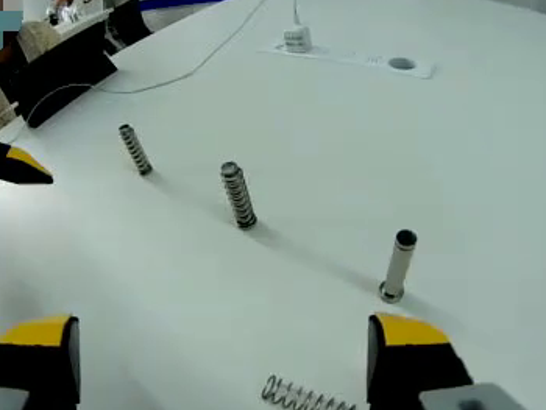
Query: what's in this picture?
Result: a white table with a few metal springs and a small metal tube on it, seen between black and yellow gripper fingers.
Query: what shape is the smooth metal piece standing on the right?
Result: it's a hollow cylinder with a wider rim at its base.
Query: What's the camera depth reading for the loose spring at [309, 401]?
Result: 156 mm
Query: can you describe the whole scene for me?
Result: a white tabletop holds two upright coiled springs and an upright metal tube in a rough diagonal row, with another spring lying on its side near the bottom edge. black and yellow gripper parts show at the left and bottom of the view. toward the back there's a thin light cable, a white plug in an outlet panel set into the table, and some clutter in the top left corner.
